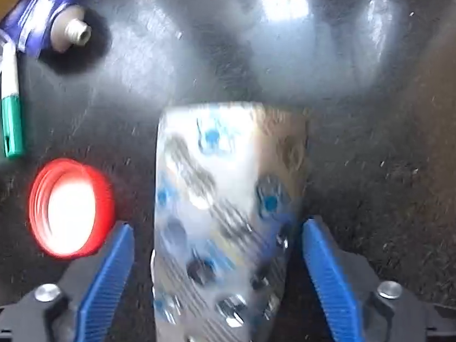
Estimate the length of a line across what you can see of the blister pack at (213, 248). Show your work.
True span ≈ 4.5 cm
Edges: (153, 245), (290, 253)
Span in the image = √((290 − 153)² + (253 − 245)²) = 137 px
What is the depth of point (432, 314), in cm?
6.8
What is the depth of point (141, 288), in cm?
15.2
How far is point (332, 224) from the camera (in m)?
0.134
